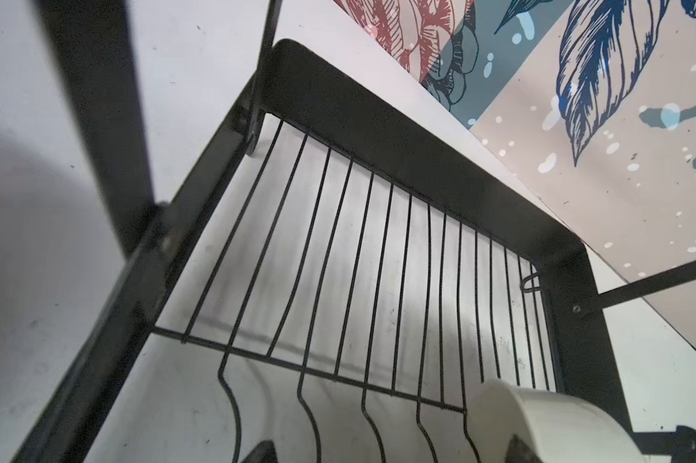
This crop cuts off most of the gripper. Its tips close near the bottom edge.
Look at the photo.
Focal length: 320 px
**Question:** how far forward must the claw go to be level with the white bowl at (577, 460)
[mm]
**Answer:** 14 millimetres along the approach axis.

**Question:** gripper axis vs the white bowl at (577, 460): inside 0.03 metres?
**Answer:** No

